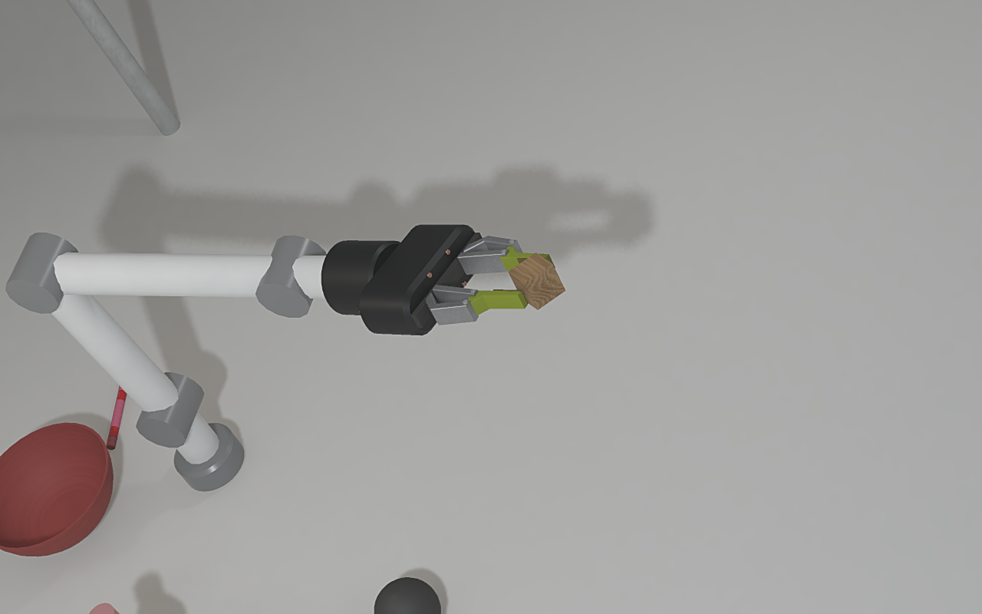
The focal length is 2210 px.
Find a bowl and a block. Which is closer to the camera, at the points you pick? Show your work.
Bowl: pixel (53, 489), depth ~ 252.9 cm
Block: pixel (537, 280), depth ~ 198.1 cm
Compare the depths: 198.1 < 252.9
Closer to the camera: block
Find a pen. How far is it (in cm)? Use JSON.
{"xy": [116, 419], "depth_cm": 255.7}
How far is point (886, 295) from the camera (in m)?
2.251
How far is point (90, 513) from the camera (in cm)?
241.0
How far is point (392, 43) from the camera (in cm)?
280.8
